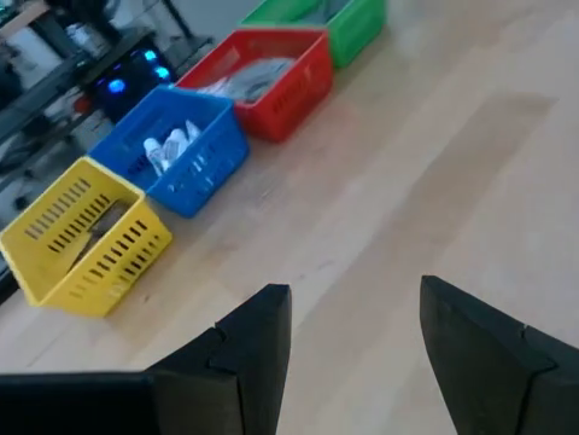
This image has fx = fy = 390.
what is distance of the spot at (158, 164) to the camera
About 42.2 cm
Which is nearest the camera out of the spot at (513, 245) and the spot at (326, 135)?
The spot at (513, 245)
Compute the depth of the spot at (297, 156) in camera coordinates.
About 36.4 cm
At what distance from the camera does the spot at (261, 221) appear?
About 33.2 cm
